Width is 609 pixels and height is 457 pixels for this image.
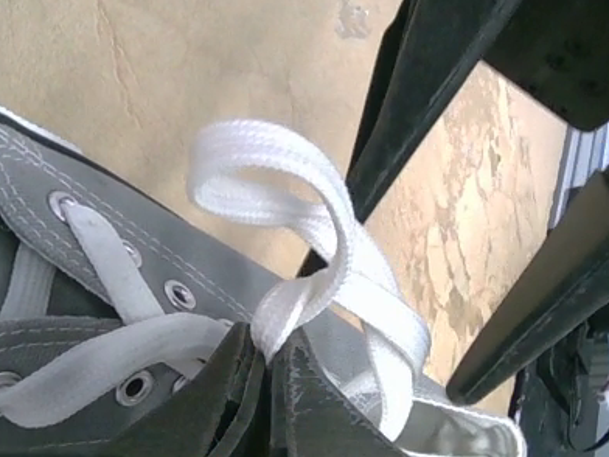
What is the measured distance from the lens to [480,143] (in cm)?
44.4

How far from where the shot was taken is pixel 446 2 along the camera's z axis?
120 millimetres

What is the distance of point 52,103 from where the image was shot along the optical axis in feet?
0.63

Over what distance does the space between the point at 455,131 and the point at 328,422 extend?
1.143 ft

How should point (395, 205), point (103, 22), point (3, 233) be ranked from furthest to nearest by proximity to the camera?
point (395, 205) > point (103, 22) > point (3, 233)

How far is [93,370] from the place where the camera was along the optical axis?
12.8 cm

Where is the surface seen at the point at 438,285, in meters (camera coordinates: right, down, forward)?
(0.074, 0.031, 0.365)

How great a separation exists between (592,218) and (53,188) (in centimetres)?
11.5

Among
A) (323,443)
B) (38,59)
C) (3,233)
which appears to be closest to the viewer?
(323,443)

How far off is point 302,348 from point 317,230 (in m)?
0.03

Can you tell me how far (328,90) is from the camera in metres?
0.31

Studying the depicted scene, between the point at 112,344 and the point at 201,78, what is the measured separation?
5.40 inches

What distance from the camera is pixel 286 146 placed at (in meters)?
0.11

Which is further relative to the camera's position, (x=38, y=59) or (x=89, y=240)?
(x=38, y=59)

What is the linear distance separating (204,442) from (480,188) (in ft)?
1.24

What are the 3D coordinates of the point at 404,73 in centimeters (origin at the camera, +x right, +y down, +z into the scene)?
(1.9, -2.9, 12.7)

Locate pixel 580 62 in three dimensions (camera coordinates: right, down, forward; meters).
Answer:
(0.064, -0.038, 0.154)

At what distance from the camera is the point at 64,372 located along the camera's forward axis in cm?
12.7

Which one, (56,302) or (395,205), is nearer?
(56,302)

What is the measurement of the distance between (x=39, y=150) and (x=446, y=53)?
0.293 feet

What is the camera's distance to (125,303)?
0.14m

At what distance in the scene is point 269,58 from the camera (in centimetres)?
27.7

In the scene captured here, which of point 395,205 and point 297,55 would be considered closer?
point 297,55
